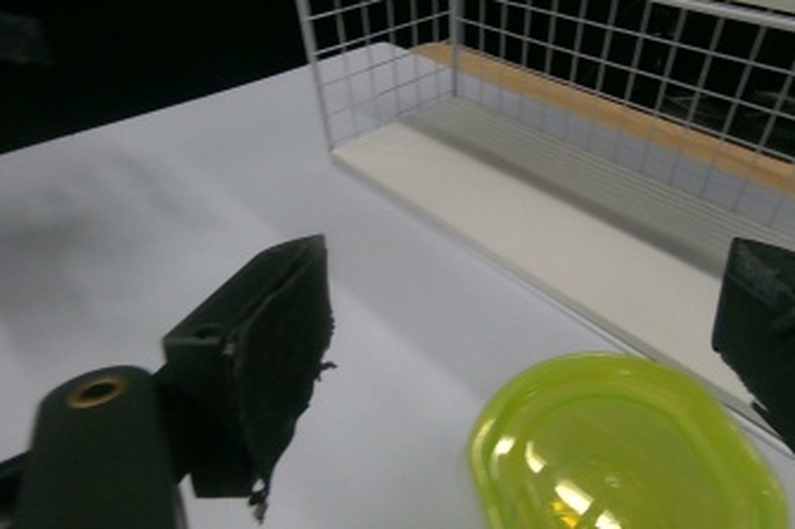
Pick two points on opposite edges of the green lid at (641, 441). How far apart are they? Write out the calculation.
Real size ≈ 10.3 cm
Edges: (468, 441), (746, 441)
Size in the image = 746 − 468 = 278 px
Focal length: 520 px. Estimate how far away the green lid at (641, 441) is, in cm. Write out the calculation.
Depth = focal length × real size / size in the image = 520 × 10.3 / 278 = 19.3 cm
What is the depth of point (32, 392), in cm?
27.3
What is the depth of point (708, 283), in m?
0.320
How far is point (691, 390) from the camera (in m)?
0.205
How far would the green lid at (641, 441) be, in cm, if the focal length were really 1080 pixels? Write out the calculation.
Depth = focal length × real size / size in the image = 1080 × 10.3 / 278 = 40.0 cm
